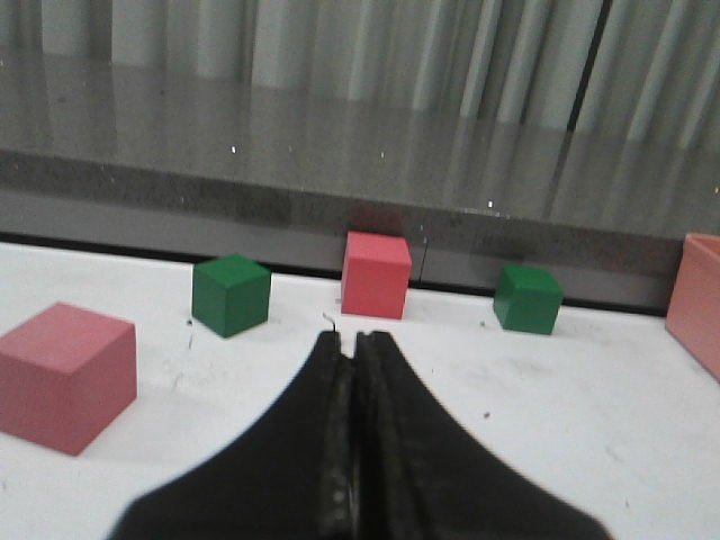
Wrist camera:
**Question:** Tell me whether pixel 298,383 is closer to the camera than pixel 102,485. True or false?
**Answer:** True.

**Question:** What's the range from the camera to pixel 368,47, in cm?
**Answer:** Roughly 111.9 cm.

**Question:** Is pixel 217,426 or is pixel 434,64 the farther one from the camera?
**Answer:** Pixel 434,64.

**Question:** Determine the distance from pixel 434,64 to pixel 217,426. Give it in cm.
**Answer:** Roughly 94.1 cm.

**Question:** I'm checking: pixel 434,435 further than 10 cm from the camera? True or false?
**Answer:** False.

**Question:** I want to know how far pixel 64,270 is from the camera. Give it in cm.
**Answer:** Roughly 53.4 cm.

